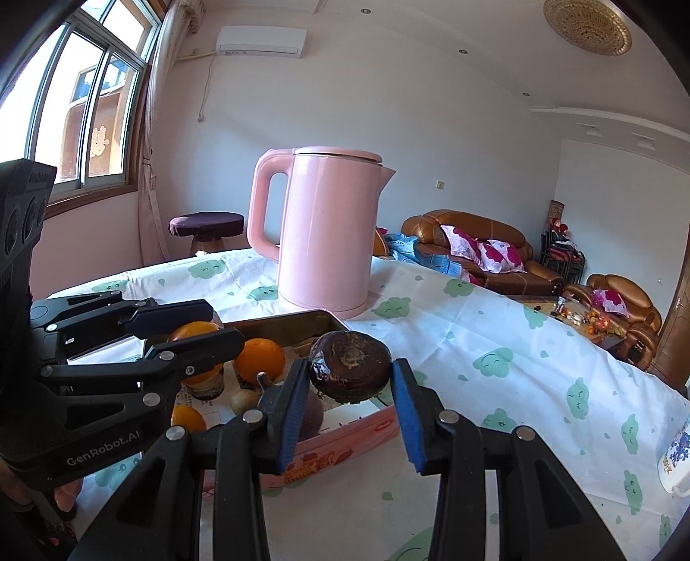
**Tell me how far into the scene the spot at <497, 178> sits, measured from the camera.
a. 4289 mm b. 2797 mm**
b.

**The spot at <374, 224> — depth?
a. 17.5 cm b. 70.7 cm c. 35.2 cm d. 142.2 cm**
c.

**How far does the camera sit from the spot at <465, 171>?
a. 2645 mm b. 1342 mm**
a.

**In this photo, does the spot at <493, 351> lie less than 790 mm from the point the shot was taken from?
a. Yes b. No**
a.

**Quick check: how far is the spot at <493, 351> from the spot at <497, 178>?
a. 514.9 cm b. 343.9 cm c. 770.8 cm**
b.

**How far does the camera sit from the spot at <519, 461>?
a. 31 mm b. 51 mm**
b.

